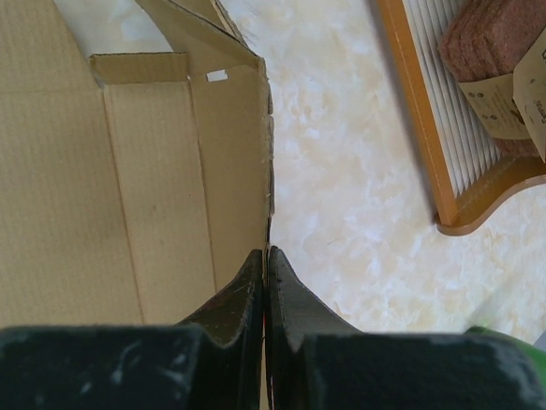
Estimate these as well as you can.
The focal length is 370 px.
farther from lens, pixel [167, 190] or pixel [398, 10] ... pixel [398, 10]
distance camera to pixel [124, 166] ... 214 mm
pixel [37, 272] observed depth ... 208 mm
pixel [376, 123] camera range ... 318 mm
distance from camera to pixel [169, 303] ... 240 mm
camera depth of pixel [297, 184] ... 288 mm
real distance pixel [124, 166] to pixel [37, 272] ... 77 mm
